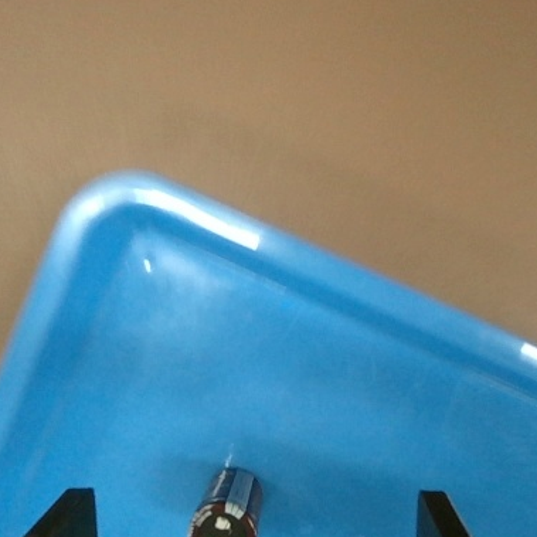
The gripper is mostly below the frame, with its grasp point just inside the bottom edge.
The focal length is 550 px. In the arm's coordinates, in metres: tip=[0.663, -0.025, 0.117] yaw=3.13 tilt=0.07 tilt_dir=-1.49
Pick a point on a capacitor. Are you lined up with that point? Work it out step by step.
Capacitor: pixel (225, 515)
Spot straight below the gripper: (272, 434)
Error right in the image ≈ -0.017 m
Error up in the image ≈ -0.022 m
Image right, in the arm's axes = (cos(yaw), sin(yaw)) = (cos(3.13), sin(3.13)) = (-1.000, 0.012)
Image up, in the arm's axes = (-sin(yaw), cos(yaw)) = (-0.012, -1.000)
Move = error right × image right + error up × image up = -0.017 × (-1.000, 0.012) + (-0.022) × (-0.012, -1.000) = (0.017, 0.022) m
Target = tip + move = (0.663, -0.025) + (0.017, 0.022) = (0.680, -0.003) m
Length of the move = √(0.017² + 0.022²) = 0.028 m
Lined up (within 0.02 m)? 0.028 ≥ 0.02, so no
